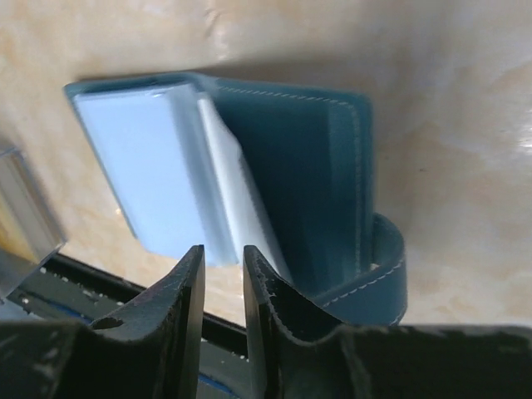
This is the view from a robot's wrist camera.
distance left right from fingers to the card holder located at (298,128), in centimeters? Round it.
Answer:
3 cm to the right.
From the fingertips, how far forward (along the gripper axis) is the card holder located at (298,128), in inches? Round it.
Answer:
About 1 in.
